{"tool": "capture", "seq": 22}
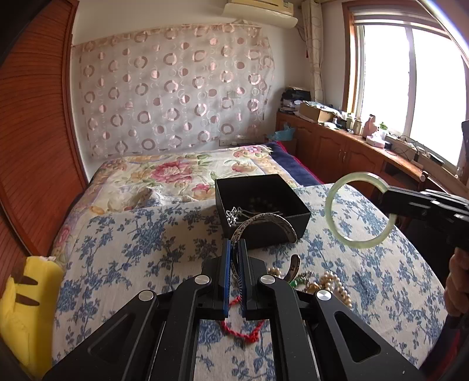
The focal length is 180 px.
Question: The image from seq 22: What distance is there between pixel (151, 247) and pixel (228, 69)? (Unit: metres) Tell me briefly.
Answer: Straight-line distance, pixel (151, 247) to pixel (228, 69): 2.03 metres.

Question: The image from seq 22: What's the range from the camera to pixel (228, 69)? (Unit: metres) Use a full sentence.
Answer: Along the camera's viewing axis, pixel (228, 69) is 1.62 metres out.

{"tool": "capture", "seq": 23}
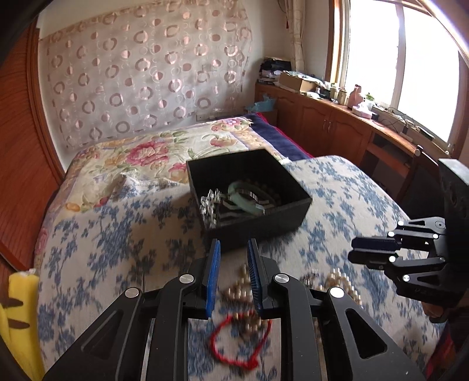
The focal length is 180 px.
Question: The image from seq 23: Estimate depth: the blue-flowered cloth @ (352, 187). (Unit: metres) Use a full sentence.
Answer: The camera sees the blue-flowered cloth @ (352, 187) at a depth of 0.31 metres.

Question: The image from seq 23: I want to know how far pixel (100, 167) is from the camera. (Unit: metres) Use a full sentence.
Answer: The depth of pixel (100, 167) is 0.84 metres.

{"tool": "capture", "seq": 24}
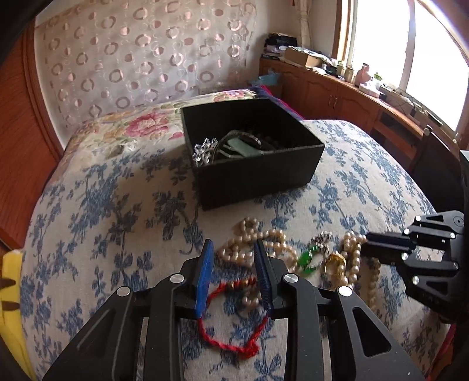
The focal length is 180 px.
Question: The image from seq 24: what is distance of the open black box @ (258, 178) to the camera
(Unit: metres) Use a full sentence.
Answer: The depth of the open black box @ (258, 178) is 0.16 metres.

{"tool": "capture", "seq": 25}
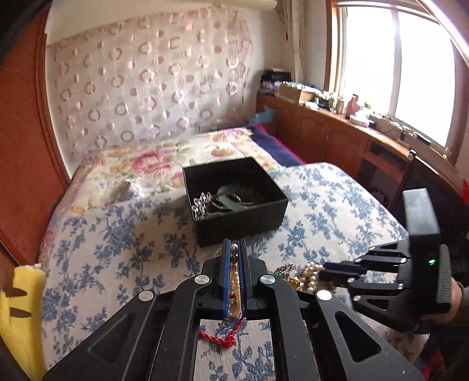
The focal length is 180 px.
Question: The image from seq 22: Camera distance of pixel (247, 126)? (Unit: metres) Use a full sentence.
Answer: The camera sees pixel (247, 126) at a depth of 2.05 metres.

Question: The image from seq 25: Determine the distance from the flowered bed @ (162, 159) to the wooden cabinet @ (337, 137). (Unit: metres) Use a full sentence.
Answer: The wooden cabinet @ (337, 137) lies at a distance from the flowered bed @ (162, 159) of about 1.30 metres.

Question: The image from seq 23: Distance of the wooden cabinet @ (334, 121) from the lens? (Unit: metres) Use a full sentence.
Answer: From where the picture was taken, the wooden cabinet @ (334, 121) is about 1.17 metres away.

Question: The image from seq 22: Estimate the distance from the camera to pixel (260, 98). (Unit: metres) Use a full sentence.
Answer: From where the picture was taken, pixel (260, 98) is about 1.91 metres away.

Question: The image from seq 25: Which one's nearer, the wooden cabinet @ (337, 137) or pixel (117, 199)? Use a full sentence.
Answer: Between pixel (117, 199) and the wooden cabinet @ (337, 137), the nearer to the camera turns out to be pixel (117, 199).

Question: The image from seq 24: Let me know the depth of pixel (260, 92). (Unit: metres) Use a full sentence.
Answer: From where the picture was taken, pixel (260, 92) is about 1.17 metres away.

